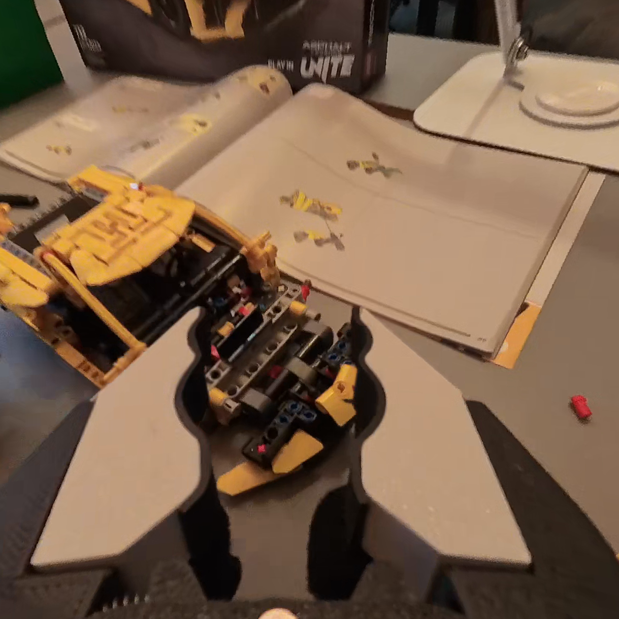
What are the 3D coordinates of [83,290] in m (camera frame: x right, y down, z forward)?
(-0.103, -0.007, 0.182)

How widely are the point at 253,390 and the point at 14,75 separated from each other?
1.811ft

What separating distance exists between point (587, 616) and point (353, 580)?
12.0cm

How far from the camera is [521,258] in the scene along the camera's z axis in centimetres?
26.3

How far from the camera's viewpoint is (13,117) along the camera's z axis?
1.605 feet

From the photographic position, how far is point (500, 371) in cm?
21.2

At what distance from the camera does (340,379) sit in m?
0.178

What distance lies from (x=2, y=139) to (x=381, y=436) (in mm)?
550

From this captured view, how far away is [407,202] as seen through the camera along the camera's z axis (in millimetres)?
310

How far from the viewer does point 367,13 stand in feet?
1.281

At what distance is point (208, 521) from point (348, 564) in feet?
0.362

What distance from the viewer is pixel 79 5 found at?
1.642ft

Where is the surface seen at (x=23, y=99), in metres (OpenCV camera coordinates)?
(-0.355, -0.255, 0.521)

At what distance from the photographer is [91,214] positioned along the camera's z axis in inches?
8.60

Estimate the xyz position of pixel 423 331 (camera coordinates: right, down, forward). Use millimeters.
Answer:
(63, 14, 231)

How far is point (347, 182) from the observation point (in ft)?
1.066

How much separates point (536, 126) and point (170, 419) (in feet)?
1.263
